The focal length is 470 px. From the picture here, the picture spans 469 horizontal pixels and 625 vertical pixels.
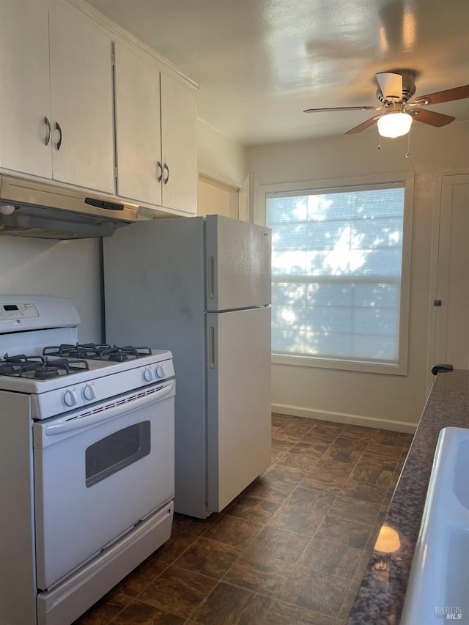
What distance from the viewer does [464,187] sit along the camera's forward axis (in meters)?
3.52

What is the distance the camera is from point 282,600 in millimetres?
1829

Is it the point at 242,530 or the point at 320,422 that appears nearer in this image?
the point at 242,530

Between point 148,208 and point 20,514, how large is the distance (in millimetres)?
1508

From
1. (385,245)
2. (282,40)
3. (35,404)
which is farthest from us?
(385,245)

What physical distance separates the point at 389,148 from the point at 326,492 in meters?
2.66

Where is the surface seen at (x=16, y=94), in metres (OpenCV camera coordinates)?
(-0.78, -0.78, 1.66)

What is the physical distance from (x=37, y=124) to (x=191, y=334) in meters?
1.17

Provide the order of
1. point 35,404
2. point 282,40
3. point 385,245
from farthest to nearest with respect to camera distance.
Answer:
1. point 385,245
2. point 282,40
3. point 35,404

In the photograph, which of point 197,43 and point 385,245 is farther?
point 385,245

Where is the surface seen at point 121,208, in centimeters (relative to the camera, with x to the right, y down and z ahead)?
(-53, -48, 217)

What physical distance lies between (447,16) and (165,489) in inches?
96.8

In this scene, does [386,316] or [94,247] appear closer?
[94,247]

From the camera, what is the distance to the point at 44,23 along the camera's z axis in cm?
175

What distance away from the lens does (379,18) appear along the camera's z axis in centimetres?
208

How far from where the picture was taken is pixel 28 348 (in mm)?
2100

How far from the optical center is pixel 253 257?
8.79ft

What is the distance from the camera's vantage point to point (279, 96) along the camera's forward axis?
3.03 metres

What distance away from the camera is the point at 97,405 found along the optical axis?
1681mm

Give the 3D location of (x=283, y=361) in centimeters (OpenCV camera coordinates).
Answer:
(45, 45, 428)

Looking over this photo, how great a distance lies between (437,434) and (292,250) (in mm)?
3146

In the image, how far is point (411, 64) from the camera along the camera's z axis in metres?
2.55

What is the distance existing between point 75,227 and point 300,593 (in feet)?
6.05
